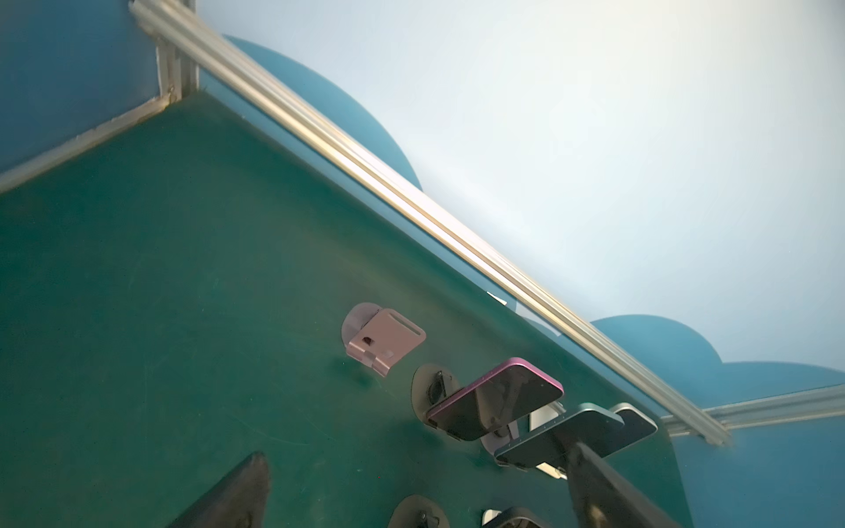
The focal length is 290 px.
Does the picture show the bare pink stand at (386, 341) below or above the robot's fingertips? The bare pink stand at (386, 341) appears above the robot's fingertips in the picture.
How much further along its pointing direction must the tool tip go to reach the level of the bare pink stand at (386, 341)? Around 21cm to go.
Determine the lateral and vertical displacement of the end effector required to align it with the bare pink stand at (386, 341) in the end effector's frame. Move 3cm left and 11cm down.
